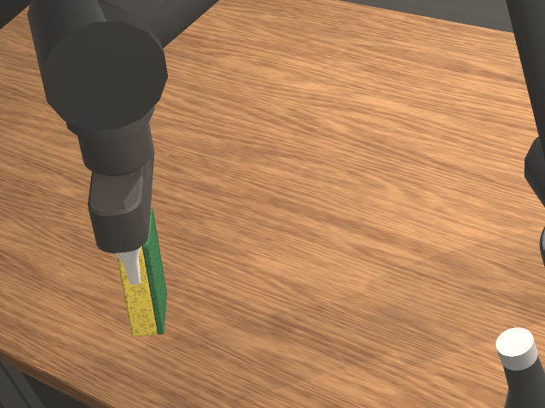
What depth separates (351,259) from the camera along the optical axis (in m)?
1.574

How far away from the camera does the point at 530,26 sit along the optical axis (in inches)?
48.35

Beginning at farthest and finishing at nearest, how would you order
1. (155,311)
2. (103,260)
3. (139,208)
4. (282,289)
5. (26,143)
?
(26,143) → (103,260) → (282,289) → (155,311) → (139,208)

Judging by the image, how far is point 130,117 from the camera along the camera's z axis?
44.84 inches

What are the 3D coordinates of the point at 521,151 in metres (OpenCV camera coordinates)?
(0.289, -0.061, 1.616)

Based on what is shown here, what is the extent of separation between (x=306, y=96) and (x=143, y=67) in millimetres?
736

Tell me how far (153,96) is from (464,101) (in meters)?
0.676

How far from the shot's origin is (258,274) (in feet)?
5.267

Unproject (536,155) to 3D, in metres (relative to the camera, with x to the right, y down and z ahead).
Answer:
(0.265, -0.048, 1.398)

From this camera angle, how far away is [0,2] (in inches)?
163.06

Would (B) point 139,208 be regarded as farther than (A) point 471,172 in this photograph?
No

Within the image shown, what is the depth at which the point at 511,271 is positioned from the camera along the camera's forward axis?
4.852 feet

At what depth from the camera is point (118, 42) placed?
1.096m

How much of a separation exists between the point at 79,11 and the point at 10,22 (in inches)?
46.92

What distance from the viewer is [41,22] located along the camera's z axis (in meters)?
1.128

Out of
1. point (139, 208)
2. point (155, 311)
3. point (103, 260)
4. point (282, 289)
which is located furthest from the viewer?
point (103, 260)

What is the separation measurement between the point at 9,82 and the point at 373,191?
28.14 inches

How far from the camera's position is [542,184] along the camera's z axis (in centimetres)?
138.0

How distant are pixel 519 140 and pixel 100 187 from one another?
2.042ft

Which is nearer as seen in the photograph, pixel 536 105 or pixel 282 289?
pixel 536 105

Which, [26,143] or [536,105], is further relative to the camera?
[26,143]

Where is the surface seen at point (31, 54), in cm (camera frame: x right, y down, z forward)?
(-37.4, -23.1, 215.3)

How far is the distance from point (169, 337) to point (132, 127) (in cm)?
46.0
